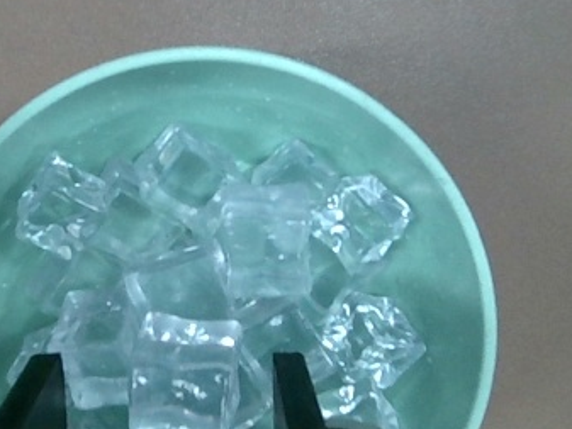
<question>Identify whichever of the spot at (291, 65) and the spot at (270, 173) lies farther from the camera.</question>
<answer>spot at (270, 173)</answer>
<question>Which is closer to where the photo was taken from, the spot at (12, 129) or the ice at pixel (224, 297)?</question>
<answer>spot at (12, 129)</answer>
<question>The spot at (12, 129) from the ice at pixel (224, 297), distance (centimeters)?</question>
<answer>6.8</answer>
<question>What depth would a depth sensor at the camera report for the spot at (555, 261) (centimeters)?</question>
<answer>21.8</answer>
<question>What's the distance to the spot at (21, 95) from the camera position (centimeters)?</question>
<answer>18.8</answer>
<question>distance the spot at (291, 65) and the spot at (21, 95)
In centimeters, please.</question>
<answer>9.2</answer>
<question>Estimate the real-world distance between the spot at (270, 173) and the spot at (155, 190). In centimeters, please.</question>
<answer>3.1</answer>
